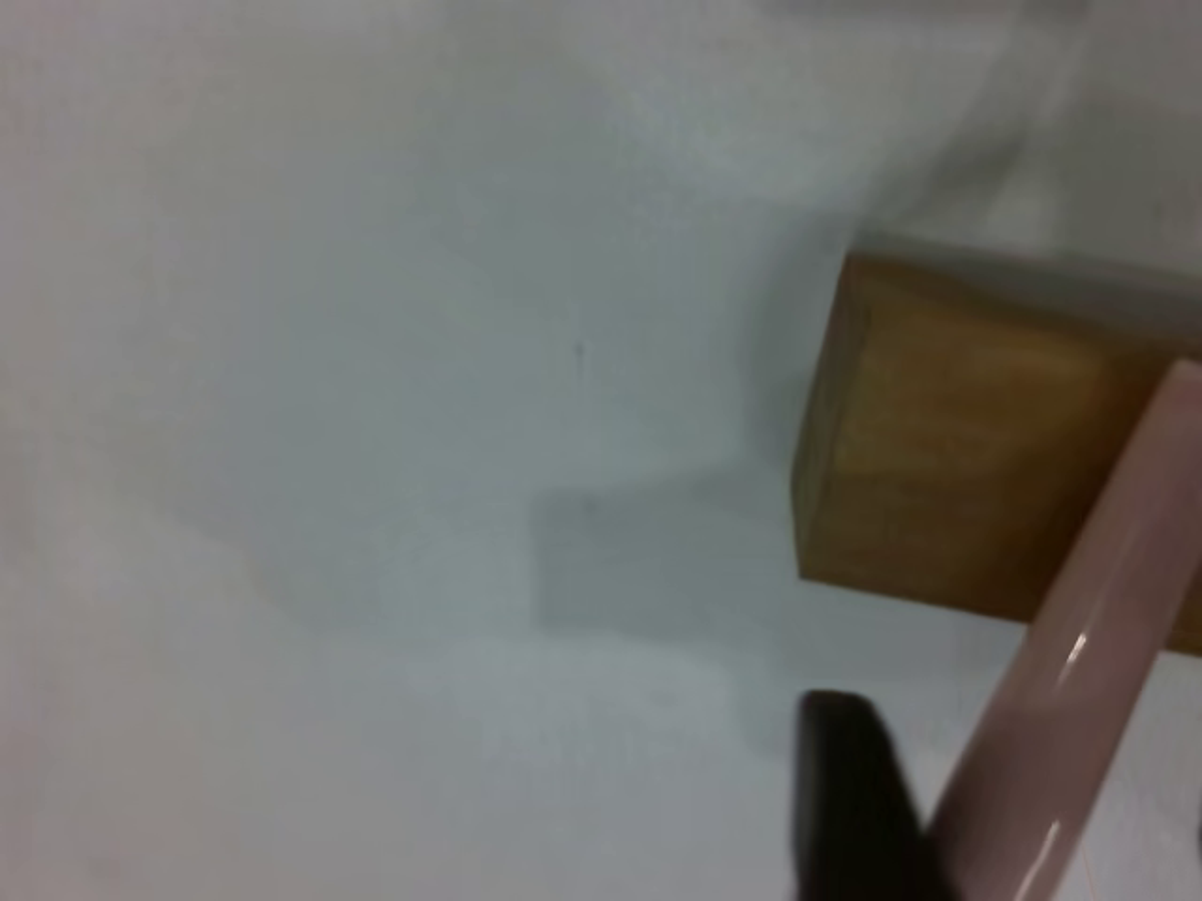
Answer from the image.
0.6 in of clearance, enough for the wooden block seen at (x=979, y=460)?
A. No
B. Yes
A

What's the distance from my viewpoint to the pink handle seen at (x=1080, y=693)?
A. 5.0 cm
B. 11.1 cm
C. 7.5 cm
B

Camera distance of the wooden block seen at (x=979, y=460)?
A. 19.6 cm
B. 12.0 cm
B

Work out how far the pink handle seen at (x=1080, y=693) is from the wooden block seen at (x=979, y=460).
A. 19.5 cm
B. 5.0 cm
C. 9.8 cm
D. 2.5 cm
D

